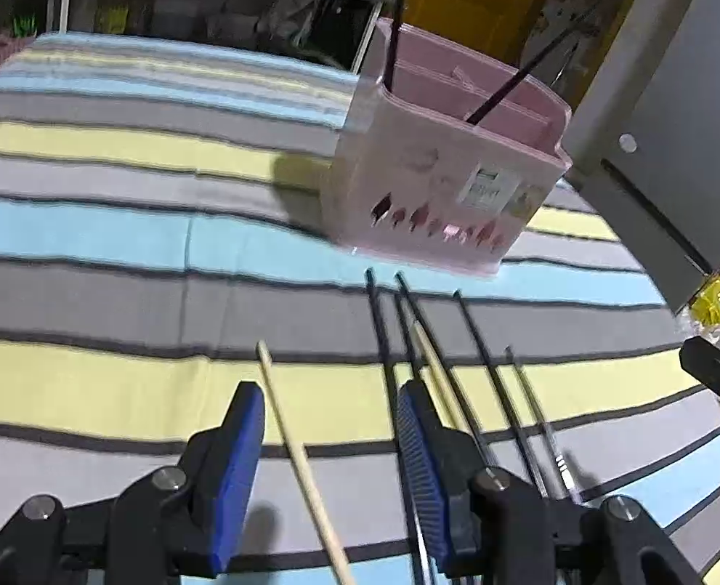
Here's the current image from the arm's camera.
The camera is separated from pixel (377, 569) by 0.168m.
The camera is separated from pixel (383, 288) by 0.288m.
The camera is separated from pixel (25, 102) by 0.285m.
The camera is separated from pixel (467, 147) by 0.257m.
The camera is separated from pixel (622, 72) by 2.371m.
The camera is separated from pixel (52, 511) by 0.060m.
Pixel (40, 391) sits 0.161m from the camera.
